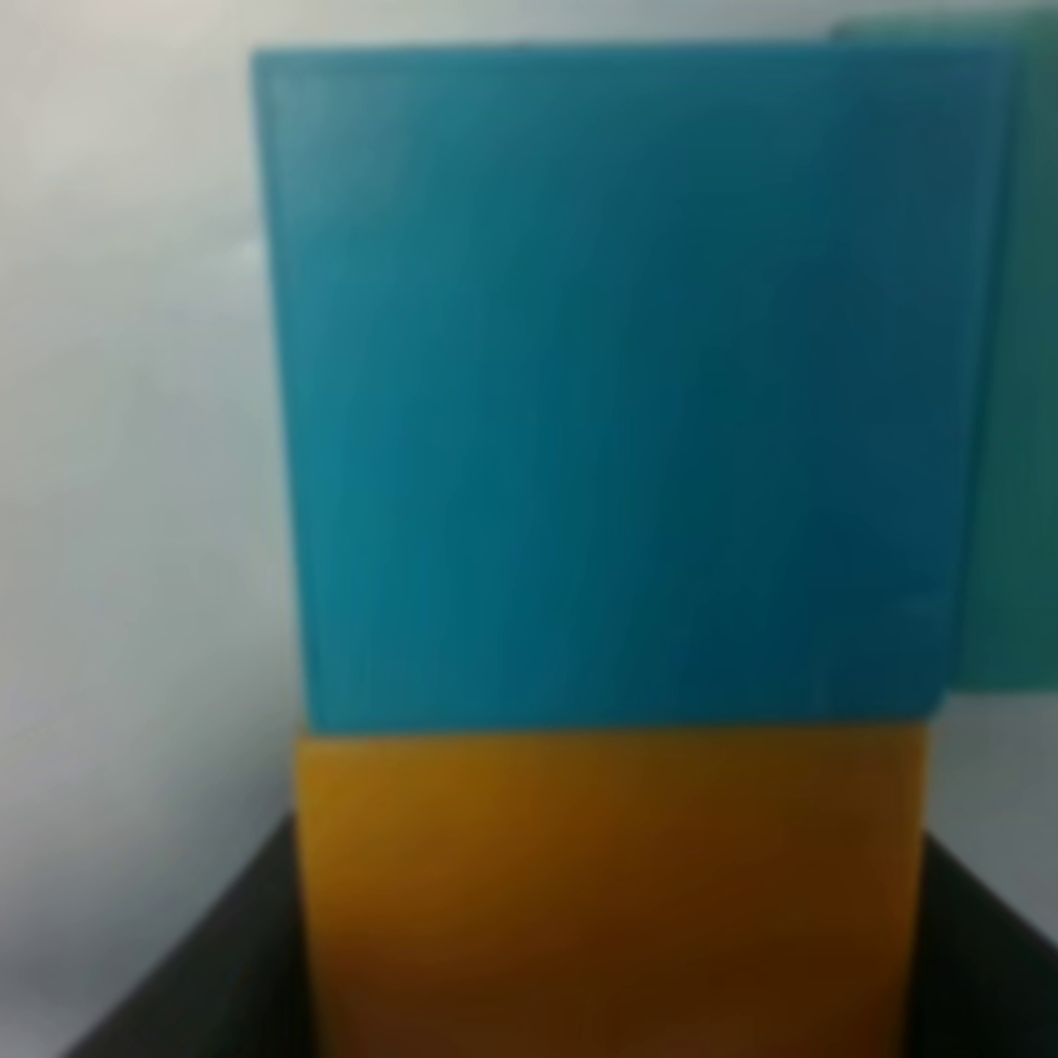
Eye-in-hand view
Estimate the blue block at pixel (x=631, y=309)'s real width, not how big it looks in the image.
About 4.0 centimeters
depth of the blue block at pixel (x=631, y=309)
About 7.8 centimeters
